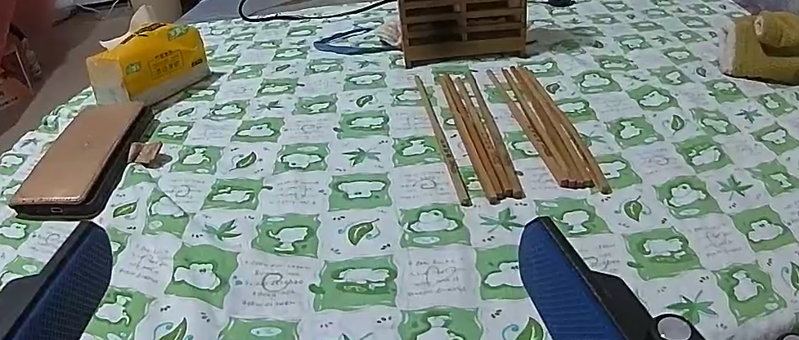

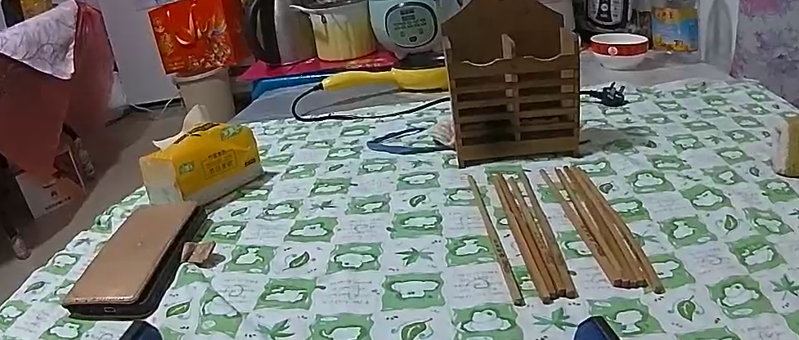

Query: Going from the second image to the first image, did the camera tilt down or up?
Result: down
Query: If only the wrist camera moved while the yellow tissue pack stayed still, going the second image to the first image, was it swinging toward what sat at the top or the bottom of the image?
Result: the bottom
